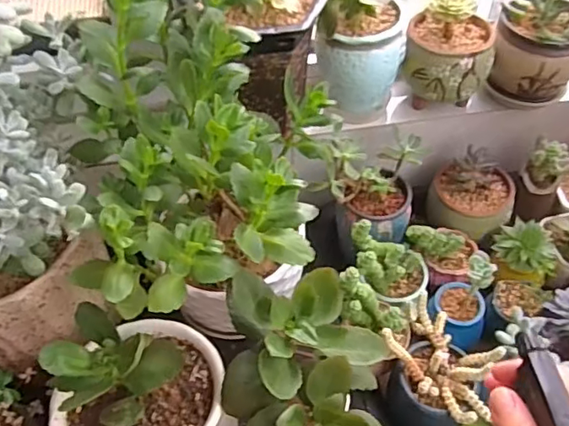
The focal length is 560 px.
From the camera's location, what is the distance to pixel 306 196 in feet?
2.418

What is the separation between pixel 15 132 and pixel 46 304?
0.633ft

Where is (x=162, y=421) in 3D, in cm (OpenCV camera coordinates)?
(-10.8, 18.8, 49.6)

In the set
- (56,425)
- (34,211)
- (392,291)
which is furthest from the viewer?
(392,291)

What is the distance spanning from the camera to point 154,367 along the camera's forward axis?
0.462 meters

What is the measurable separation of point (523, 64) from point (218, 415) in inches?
20.93

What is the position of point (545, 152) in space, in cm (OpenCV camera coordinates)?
(34.4, -7.9, 71.3)

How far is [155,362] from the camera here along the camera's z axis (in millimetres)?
465

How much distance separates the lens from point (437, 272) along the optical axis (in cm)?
68.3

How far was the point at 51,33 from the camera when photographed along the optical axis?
494mm

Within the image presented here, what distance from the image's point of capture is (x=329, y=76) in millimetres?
686

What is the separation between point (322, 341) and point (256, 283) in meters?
0.086

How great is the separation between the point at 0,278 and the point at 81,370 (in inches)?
6.50

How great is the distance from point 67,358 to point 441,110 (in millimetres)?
543

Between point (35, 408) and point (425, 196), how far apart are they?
54.0 centimetres

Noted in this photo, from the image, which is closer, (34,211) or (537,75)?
(34,211)

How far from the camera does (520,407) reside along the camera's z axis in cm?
29.4

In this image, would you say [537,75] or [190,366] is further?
[537,75]

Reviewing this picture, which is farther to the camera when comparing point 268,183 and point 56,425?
point 56,425

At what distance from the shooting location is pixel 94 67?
1.693 feet

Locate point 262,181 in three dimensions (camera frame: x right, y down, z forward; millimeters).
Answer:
(-16, -23, 428)

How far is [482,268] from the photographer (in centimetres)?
58.5

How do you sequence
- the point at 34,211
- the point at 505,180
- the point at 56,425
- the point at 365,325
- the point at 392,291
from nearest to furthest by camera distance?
the point at 34,211, the point at 56,425, the point at 365,325, the point at 392,291, the point at 505,180
